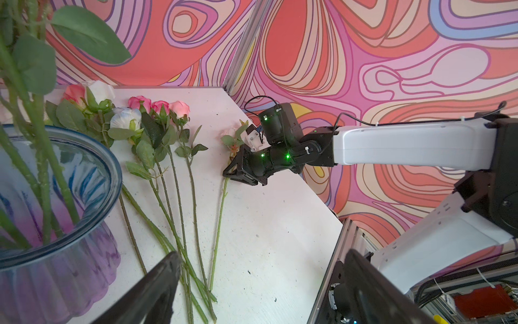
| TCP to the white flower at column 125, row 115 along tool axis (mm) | 319 |
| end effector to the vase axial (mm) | 40 |
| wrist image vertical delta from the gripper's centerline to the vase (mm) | down by 72 |
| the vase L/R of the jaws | left |
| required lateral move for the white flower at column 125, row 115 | left |
